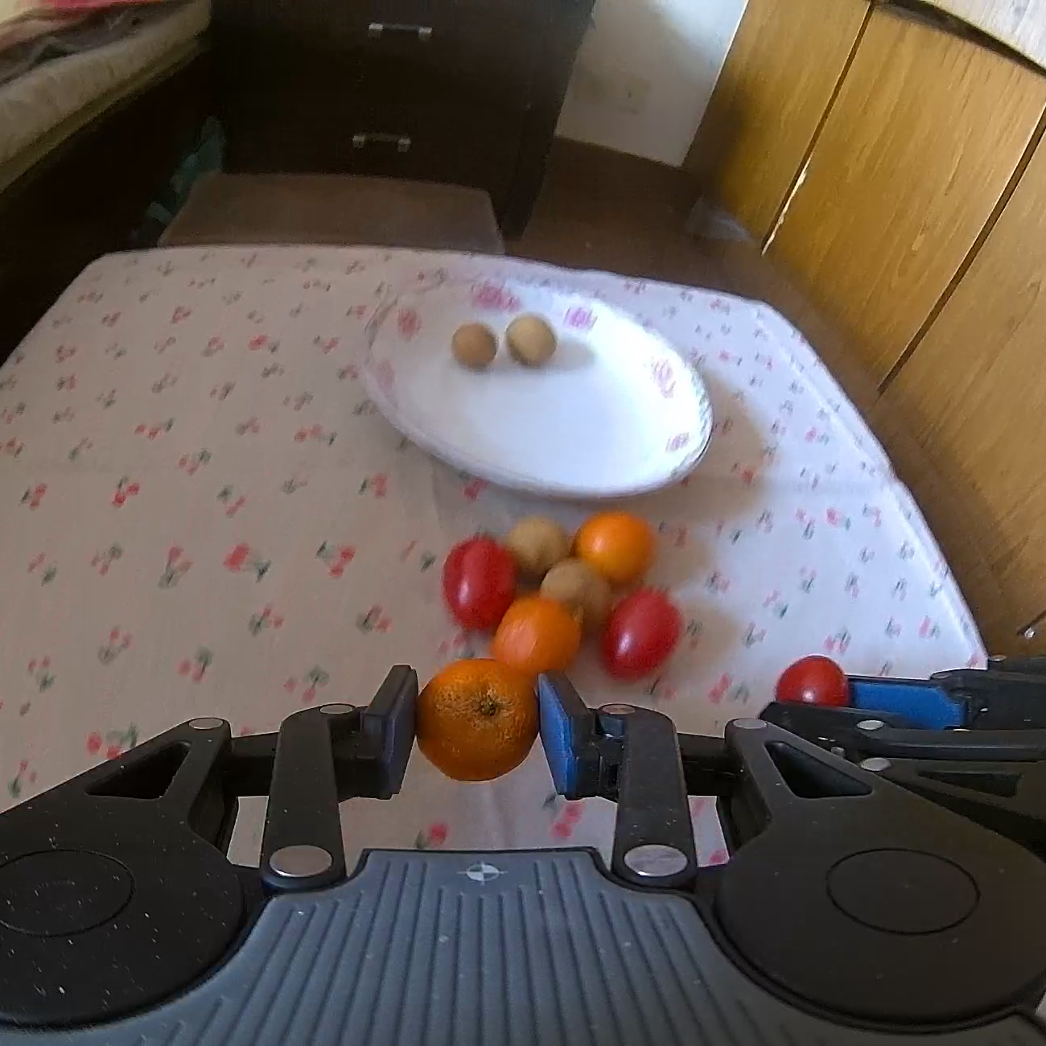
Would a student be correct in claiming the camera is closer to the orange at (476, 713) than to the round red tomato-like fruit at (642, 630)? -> Yes.
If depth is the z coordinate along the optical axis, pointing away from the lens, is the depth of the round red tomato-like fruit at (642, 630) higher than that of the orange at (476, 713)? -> Yes.
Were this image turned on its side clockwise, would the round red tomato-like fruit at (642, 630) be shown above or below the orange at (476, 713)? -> Below.
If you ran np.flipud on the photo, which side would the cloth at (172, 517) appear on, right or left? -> Left.
